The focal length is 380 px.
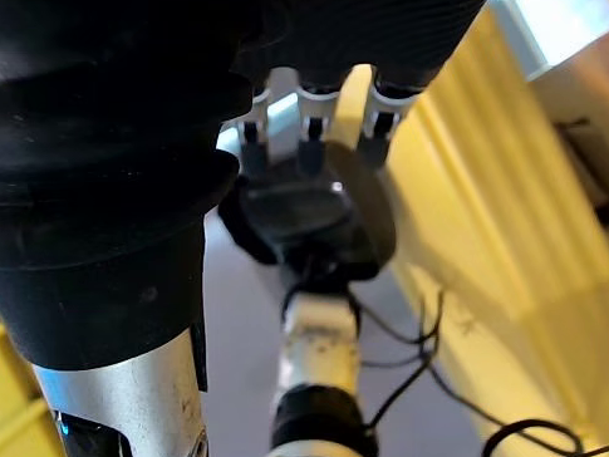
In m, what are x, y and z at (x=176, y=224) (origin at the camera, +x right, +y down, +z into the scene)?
(-0.022, -0.001, 0.062)

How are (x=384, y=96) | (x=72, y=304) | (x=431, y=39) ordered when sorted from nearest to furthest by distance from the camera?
(x=72, y=304)
(x=431, y=39)
(x=384, y=96)

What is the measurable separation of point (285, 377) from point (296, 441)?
0.194 feet

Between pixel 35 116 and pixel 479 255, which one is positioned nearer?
pixel 35 116

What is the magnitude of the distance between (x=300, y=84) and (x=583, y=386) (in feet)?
1.093

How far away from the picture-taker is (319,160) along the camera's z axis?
19.4cm

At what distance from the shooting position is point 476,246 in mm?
326

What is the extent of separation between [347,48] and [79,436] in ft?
0.362

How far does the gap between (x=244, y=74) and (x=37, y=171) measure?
0.218ft

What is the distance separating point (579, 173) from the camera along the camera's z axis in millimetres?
424

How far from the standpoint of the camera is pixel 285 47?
91 mm

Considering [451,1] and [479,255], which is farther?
[479,255]

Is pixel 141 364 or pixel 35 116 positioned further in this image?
pixel 141 364

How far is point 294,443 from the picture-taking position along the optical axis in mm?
283

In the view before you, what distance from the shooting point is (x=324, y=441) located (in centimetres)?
28.3

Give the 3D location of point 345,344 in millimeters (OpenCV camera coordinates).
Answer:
(37, 107, 365)

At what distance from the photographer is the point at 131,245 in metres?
0.058

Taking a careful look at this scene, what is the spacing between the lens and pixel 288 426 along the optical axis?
29.7cm

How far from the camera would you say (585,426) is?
0.328 metres

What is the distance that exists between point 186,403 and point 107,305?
0.128ft

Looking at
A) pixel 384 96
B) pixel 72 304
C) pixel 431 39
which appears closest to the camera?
pixel 72 304

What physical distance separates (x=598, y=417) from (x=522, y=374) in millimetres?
55

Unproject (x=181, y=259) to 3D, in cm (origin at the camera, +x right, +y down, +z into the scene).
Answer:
(-2.4, 0.6, 7.4)
